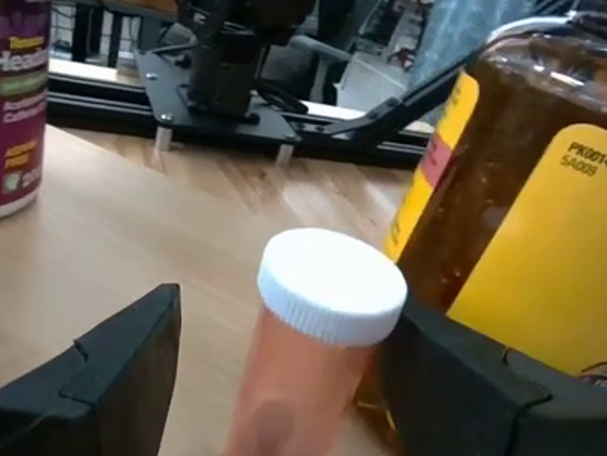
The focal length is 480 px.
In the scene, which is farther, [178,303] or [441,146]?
[441,146]

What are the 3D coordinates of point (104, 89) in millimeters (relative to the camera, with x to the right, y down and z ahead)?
(-168, -117, 387)

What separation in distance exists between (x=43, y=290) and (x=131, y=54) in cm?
41.9

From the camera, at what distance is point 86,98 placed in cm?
36.5

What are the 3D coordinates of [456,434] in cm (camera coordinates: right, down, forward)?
(2.3, 3.1, 7.5)

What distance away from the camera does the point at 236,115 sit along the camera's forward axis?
1.314 feet

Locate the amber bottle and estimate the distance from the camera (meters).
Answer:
(572,208), 0.100 meters

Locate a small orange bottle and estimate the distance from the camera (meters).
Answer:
[313,343], 0.084 meters

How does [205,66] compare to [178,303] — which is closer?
[178,303]

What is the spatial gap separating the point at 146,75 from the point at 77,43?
226.9 cm

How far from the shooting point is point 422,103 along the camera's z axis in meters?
0.470

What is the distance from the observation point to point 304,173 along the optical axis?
413mm

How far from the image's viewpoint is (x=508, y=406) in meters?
0.064

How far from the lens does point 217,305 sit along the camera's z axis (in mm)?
169

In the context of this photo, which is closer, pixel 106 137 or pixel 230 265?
pixel 230 265

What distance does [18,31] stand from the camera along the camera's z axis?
5.36 inches

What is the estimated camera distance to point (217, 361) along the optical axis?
146 millimetres

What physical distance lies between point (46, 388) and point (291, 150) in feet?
1.189
